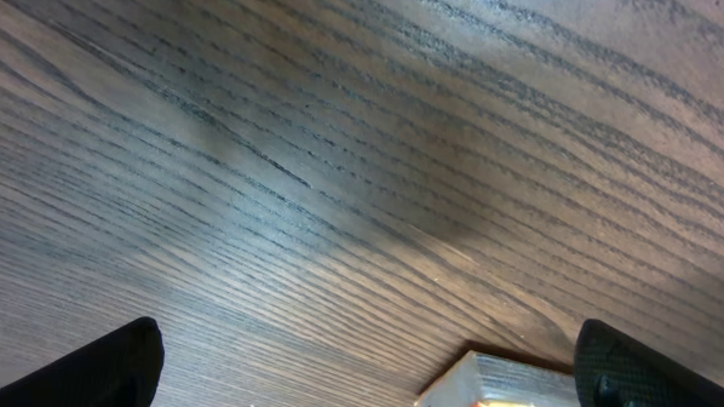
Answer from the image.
Query: Tell me the distance from the camera to pixel 242,340. I need it in cm. Reply in plain English.
Result: Maybe 16.8 centimeters.
Query: Tell me the distance from the camera to pixel 463,372. I need it in cm. Reply in plain English.
Result: Maybe 17.2 centimeters.
Query: Tell me the distance from the camera to pixel 285,331. I need it in cm. Reply in plain English.
Result: Maybe 16.5 centimeters.
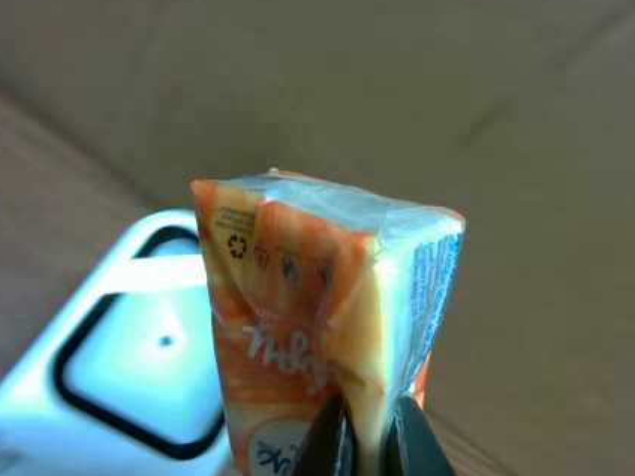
Query: Tell me the distance from the camera to pixel 598,138. I need it in cm. Reply in plain English.
Result: Maybe 20.8 centimeters.
Query: Tell me the distance from the camera to pixel 529,433. I need it in cm. Reply in plain English.
Result: Maybe 37.0 centimeters.
Query: Tell me the distance from the camera to pixel 75,283. I need it in cm. Reply in plain English.
Result: Maybe 28.3 centimeters.
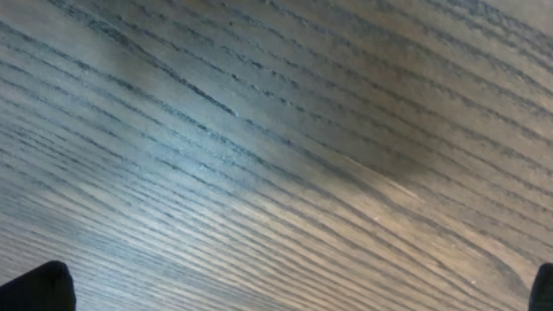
Query: Tell me the distance from the camera to pixel 66,3. I need it in cm. Reply in plain English.
Result: Maybe 10.3 centimeters.
Query: Tell me the distance from the camera to pixel 371,229. I need it in cm. Reply in plain English.
Result: Maybe 15.0 centimeters.
Query: Tell me the distance from the camera to pixel 224,244. I need it in cm. Reply in plain English.
Result: Maybe 15.5 centimeters.
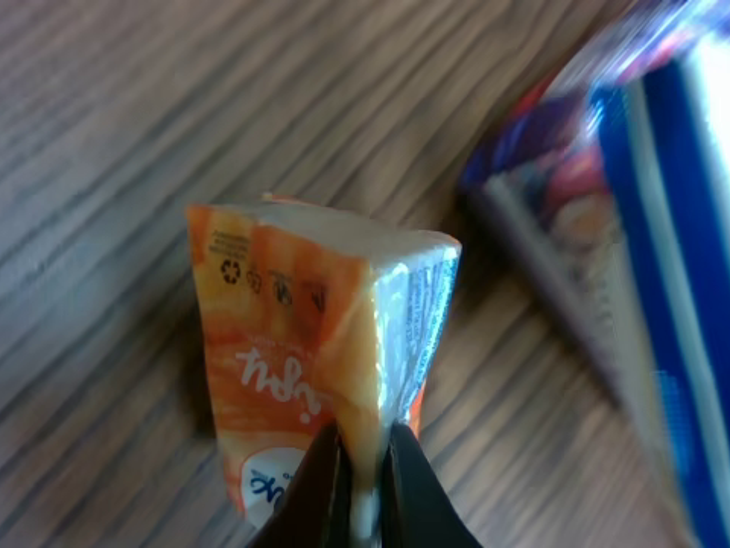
Query: Tell me the distance from the camera to pixel 251,423. I need it in cm. Reply in plain English.
Result: Maybe 11.1 centimeters.
Query: Tell me the distance from the camera to pixel 534,291. I need it in cm. Reply in plain English.
Result: Maybe 18.0 centimeters.
Query: Tell me the distance from the camera to pixel 583,108. I need it in cm. Reply in plain English.
Result: Maybe 11.9 centimeters.
